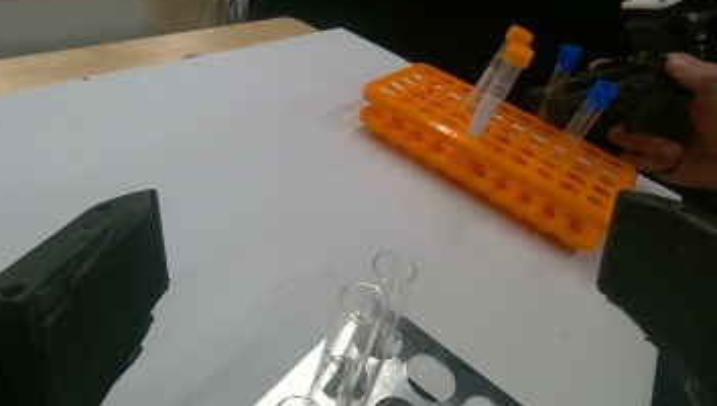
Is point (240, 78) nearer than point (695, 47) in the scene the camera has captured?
No

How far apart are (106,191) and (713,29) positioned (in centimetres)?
48.5

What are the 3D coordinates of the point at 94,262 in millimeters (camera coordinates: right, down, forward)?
(-40, 9, 64)

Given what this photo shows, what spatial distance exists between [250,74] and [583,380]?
1.354 ft

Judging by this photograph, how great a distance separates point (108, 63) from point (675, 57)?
21.11 inches

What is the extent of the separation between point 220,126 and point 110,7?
2258 millimetres

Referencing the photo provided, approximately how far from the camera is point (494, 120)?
0.43 m

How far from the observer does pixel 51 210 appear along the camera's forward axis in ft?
0.88

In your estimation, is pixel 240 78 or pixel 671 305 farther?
pixel 240 78

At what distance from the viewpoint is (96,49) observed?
1.566 ft

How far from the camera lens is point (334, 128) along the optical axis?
0.43m

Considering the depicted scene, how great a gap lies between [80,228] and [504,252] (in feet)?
1.08

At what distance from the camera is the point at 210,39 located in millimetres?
573

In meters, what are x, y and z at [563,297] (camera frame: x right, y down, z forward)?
(0.150, 0.069, 0.331)

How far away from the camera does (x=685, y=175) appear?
0.42m

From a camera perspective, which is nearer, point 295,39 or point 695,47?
point 695,47

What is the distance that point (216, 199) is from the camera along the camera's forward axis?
31.5cm

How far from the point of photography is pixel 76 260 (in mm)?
61

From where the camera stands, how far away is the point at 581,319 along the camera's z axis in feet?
1.05

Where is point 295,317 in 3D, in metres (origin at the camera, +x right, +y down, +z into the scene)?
(-0.037, 0.067, 0.257)

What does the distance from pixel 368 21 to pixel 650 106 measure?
1136mm

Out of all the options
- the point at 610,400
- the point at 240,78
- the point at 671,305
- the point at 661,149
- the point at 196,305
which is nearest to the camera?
the point at 671,305

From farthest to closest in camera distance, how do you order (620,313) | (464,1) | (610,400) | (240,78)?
1. (464,1)
2. (240,78)
3. (620,313)
4. (610,400)
